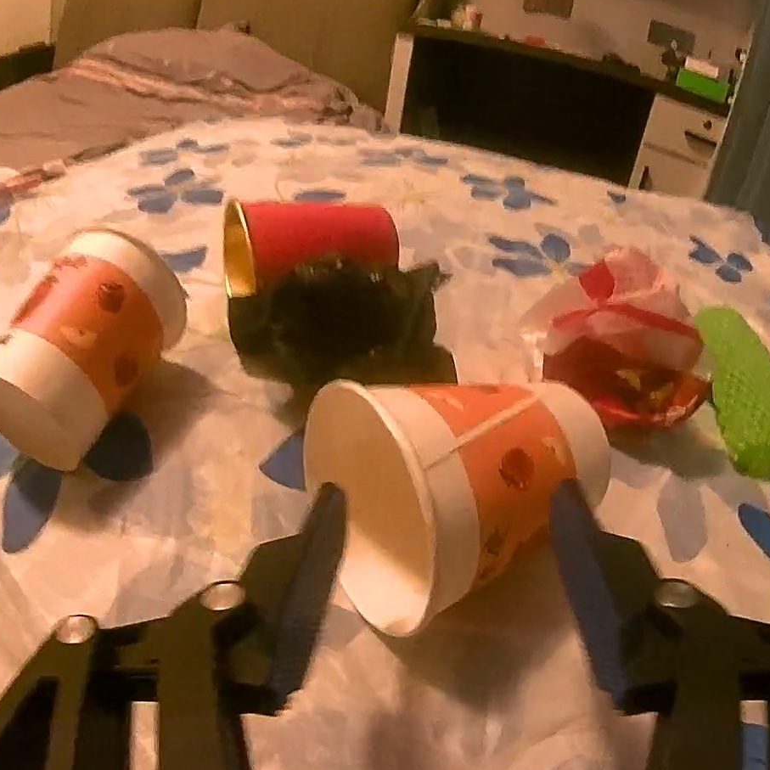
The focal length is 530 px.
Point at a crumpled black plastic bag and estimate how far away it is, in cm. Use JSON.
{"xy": [340, 316], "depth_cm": 18.5}
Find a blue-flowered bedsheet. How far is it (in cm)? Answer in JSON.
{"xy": [194, 553], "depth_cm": 15.6}
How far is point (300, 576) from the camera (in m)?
0.083
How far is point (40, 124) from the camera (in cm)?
102.8
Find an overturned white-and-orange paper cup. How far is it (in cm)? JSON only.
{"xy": [458, 493], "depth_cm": 12.3}
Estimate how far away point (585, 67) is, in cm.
122.1
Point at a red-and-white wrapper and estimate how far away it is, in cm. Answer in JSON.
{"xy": [620, 341], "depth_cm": 22.5}
